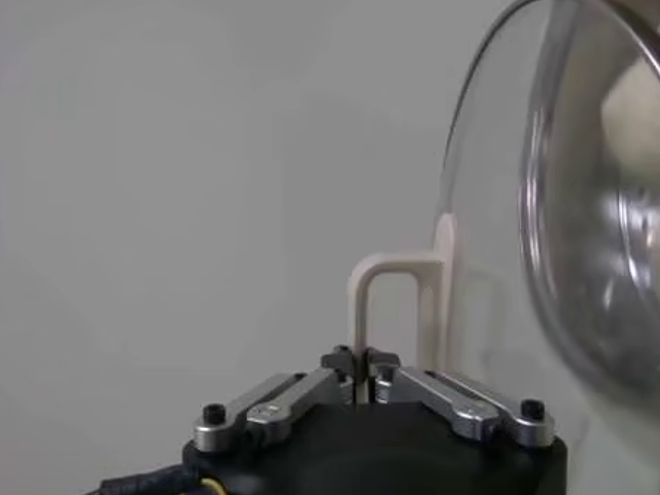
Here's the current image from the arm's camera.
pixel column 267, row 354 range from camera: 60.1 cm.
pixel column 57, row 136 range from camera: 56.3 cm.
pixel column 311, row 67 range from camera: 53.8 cm.
